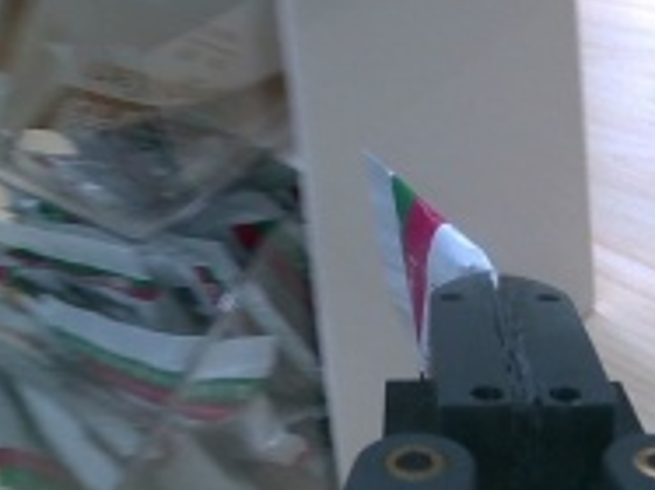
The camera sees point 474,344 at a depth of 3.5 in.
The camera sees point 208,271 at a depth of 7.5 in.
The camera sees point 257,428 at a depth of 7.7 in.
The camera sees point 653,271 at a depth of 11.0 in.
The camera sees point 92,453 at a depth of 7.5 in.
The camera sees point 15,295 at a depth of 8.4 in.
